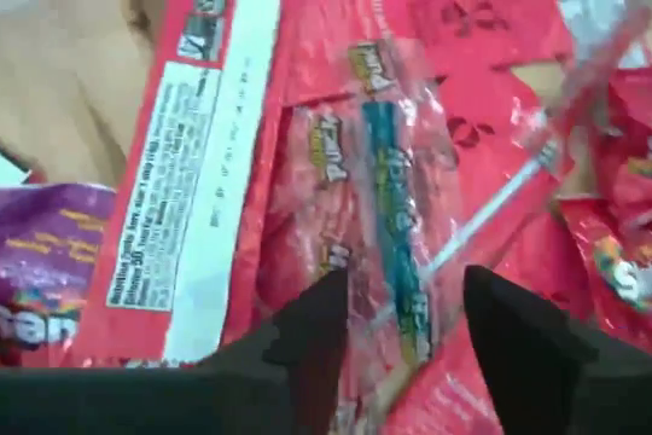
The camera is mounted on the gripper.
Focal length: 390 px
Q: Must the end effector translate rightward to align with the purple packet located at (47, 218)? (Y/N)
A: N
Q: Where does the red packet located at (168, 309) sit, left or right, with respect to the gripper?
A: left
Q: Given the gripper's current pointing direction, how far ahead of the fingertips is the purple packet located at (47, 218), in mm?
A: 13 millimeters
